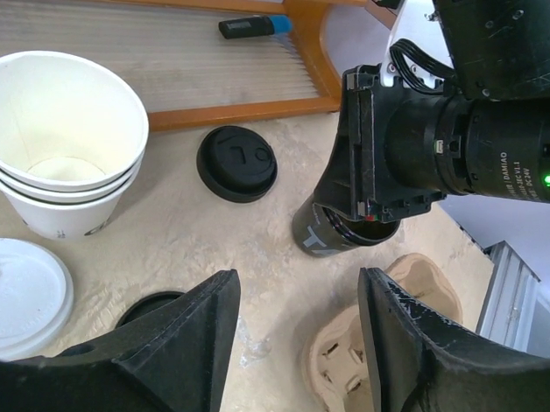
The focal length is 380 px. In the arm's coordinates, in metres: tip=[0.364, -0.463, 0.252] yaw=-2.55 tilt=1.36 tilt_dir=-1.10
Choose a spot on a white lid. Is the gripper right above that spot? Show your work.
White lid: at (9, 295)
Where the gripper would land: (179, 353)
Gap right in the image ≈ -0.126 m
Gap up in the image ≈ 0.026 m
Image right, in the arm's axes = (cos(yaw), sin(yaw)) = (cos(-2.55), sin(-2.55)) = (-0.830, -0.558)
Image up, in the arm's axes = (-sin(yaw), cos(yaw)) = (0.558, -0.830)
Move = gap right × image right + gap up × image up = -0.126 × (-0.830, -0.558) + 0.026 × (0.558, -0.830) = (0.119, 0.049) m
Goal = tip + move = (0.364, -0.463) + (0.119, 0.049) = (0.483, -0.414) m
Distance to move = √(0.119² + 0.049²) = 0.129 m
Lined up (within 0.02 m)? 0.129 ≥ 0.02, so no
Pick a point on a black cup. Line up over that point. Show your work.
Black cup: at (328, 235)
Where the gripper would land: (179, 353)
Gap right in the image ≈ 0.107 m
Gap up in the image ≈ 0.106 m
Image right, in the arm's axes = (cos(yaw), sin(yaw)) = (cos(-2.55), sin(-2.55)) = (-0.830, -0.558)
Image up, in the arm's axes = (-sin(yaw), cos(yaw)) = (0.558, -0.830)
Move = gap right × image right + gap up × image up = 0.107 × (-0.830, -0.558) + 0.106 × (0.558, -0.830) = (-0.030, -0.148) m
Goal = tip + move = (0.364, -0.463) + (-0.030, -0.148) = (0.334, -0.611) m
Distance to move = √((-0.030)² + (-0.148)²) = 0.151 m
Already lined up (within 0.02 m)? 0.151 ≥ 0.02, so no
